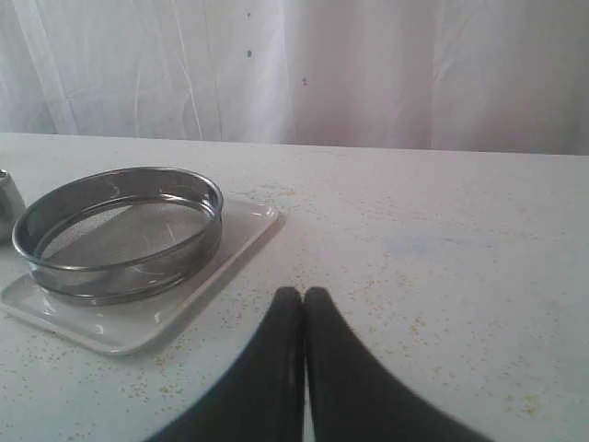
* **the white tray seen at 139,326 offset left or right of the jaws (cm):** left 13.3
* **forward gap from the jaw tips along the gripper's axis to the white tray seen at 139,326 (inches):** 9.3
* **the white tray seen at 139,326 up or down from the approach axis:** down
